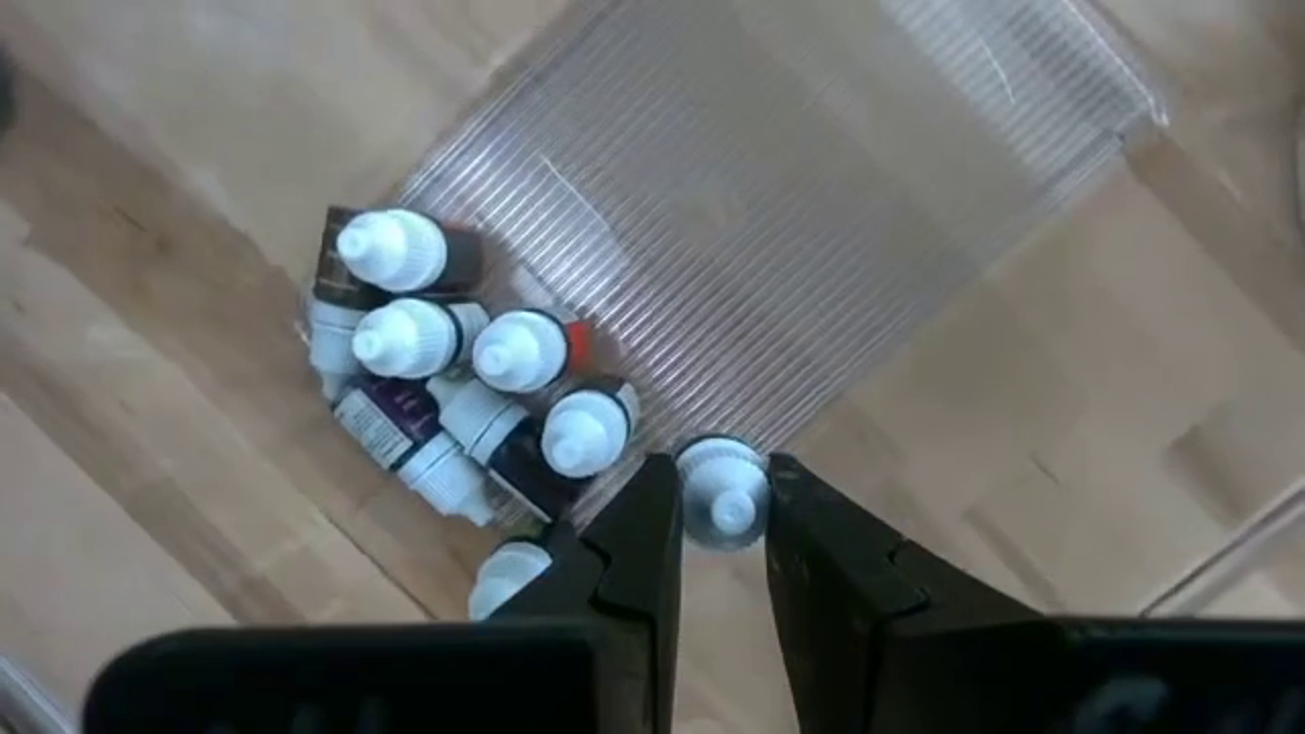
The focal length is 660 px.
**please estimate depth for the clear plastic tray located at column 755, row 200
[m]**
0.170 m

